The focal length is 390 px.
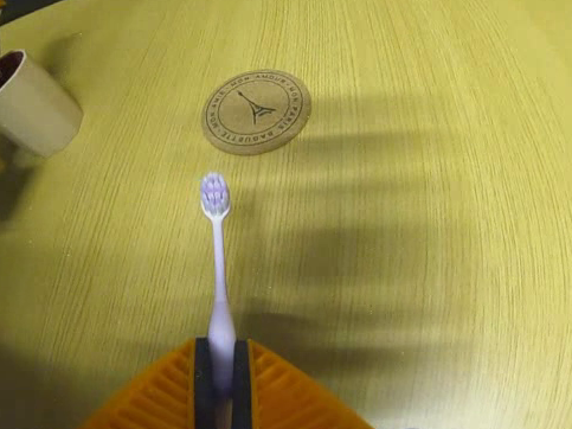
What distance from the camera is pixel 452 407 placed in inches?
7.56

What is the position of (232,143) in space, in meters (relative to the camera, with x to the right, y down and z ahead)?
(-0.041, -0.063, 0.296)

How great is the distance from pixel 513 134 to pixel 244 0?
0.34 m

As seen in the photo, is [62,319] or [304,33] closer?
[62,319]

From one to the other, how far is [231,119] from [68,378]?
27.4 centimetres

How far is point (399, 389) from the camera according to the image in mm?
204

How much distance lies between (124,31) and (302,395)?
487mm

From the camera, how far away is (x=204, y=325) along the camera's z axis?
239 millimetres

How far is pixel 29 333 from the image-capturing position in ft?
0.83

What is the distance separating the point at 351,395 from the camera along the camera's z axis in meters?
0.21

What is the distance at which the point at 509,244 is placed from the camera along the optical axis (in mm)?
226

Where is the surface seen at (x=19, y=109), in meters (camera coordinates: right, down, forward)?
(-0.235, -0.105, 0.269)

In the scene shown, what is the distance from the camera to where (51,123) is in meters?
0.30

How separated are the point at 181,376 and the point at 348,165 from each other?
20.2cm

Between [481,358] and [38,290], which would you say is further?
[38,290]

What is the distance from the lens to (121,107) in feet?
1.12

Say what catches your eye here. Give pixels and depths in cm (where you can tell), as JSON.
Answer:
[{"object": "cup", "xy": [29, 102], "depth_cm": 27.2}, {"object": "coaster", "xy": [257, 111], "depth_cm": 30.6}, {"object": "toothbrush", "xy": [217, 256]}]

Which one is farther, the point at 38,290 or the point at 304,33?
the point at 304,33
